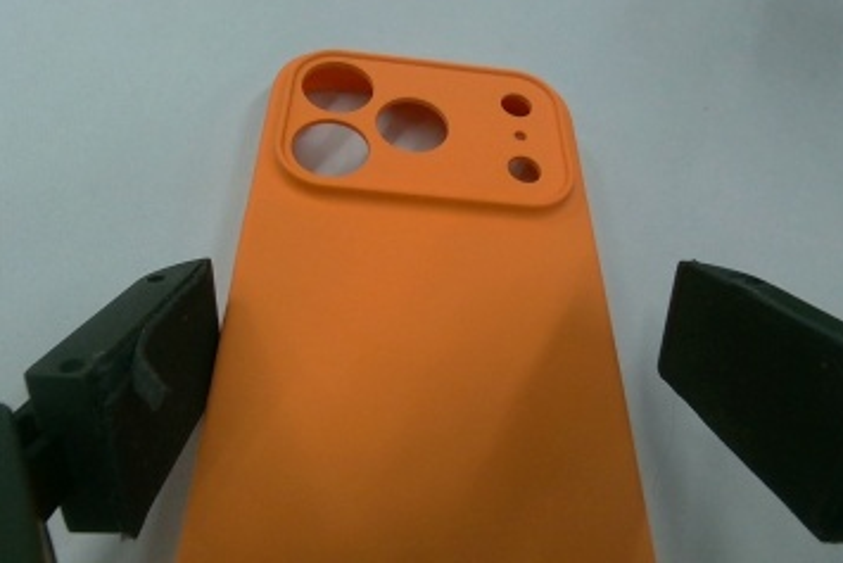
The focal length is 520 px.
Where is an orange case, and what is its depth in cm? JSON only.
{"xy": [416, 438], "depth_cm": 7.9}
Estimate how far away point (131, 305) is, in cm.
7.3
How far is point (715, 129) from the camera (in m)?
0.148
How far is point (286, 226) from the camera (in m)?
0.093
